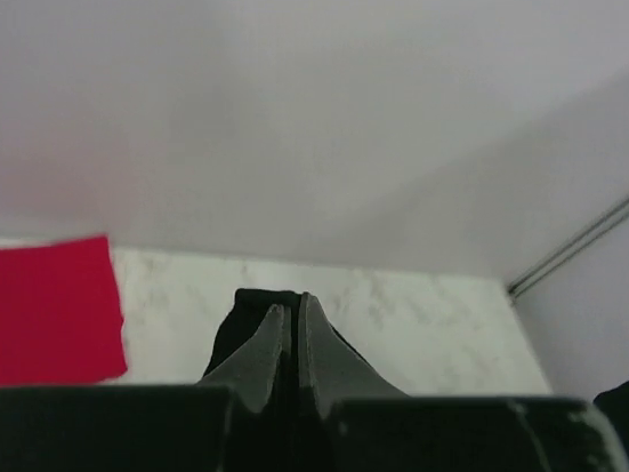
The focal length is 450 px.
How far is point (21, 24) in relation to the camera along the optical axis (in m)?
0.436

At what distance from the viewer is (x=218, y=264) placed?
0.777 metres

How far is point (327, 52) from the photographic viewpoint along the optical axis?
52.1cm

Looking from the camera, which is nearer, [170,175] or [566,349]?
[170,175]

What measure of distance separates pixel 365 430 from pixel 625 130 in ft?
2.823

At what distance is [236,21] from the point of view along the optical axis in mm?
474

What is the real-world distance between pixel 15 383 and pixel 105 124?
325 mm

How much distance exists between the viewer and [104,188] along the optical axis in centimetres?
62.4

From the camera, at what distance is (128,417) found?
3.2 cm

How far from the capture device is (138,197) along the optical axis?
2.131ft

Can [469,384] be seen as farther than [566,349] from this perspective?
No

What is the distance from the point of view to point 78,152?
1.863 ft

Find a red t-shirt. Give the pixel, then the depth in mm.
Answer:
[21,317], 545 mm

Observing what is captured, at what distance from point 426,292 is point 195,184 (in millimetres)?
532

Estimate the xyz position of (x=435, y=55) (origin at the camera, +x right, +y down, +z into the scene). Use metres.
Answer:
(0.146, -0.218, 0.550)

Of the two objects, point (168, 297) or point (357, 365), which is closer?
point (357, 365)

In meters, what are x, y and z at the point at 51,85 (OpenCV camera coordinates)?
(-0.293, -0.168, 0.490)

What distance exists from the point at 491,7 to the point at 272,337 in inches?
21.32
